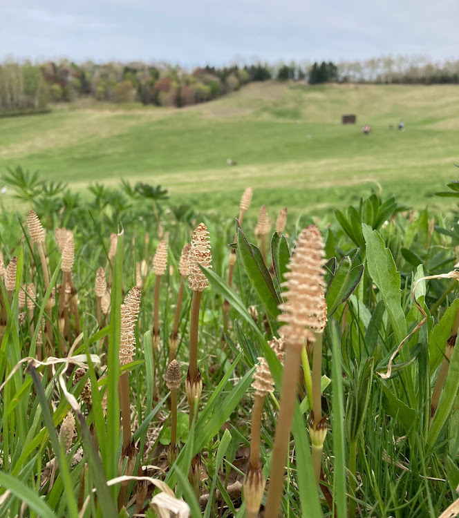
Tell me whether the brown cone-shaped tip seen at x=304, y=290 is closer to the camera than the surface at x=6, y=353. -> Yes
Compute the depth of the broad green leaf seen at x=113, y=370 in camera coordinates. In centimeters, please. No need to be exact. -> About 26 cm
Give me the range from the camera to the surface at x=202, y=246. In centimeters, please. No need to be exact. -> About 29 cm
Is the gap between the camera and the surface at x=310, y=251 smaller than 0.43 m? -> Yes
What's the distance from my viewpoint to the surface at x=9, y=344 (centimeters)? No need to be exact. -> About 33 cm
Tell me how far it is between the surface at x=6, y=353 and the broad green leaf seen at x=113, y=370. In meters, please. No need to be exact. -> About 0.11 m
